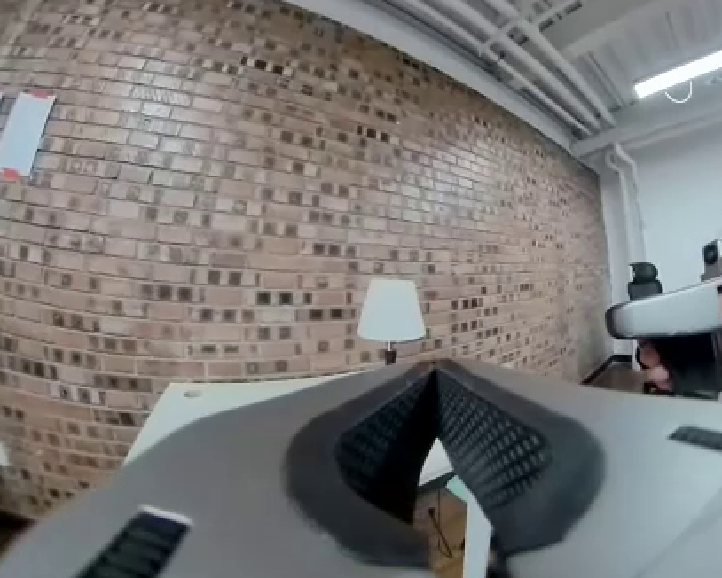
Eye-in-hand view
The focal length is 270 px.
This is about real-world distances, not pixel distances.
<question>how far the point at (x=187, y=98) from the point at (x=288, y=282)</question>
<answer>They're about 74.5 centimeters apart.</answer>
<question>how far the point at (x=552, y=123) from the point at (x=396, y=305)</question>
<answer>They're about 233.4 centimeters apart.</answer>
<question>how far the point at (x=201, y=123) from the point at (x=611, y=124)</question>
<answer>They're about 302.4 centimeters apart.</answer>
<question>farther from camera: the point at (x=187, y=98) or the point at (x=611, y=124)?</question>
<answer>The point at (x=611, y=124), it's more distant.</answer>
